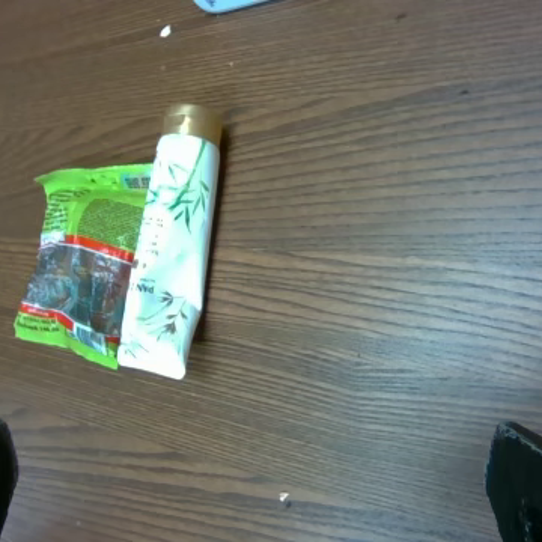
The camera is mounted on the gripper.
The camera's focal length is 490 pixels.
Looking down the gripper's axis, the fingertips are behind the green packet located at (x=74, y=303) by 29 cm.
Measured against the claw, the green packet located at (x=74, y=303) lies left.
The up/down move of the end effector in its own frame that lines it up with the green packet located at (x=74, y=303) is 13 cm down.
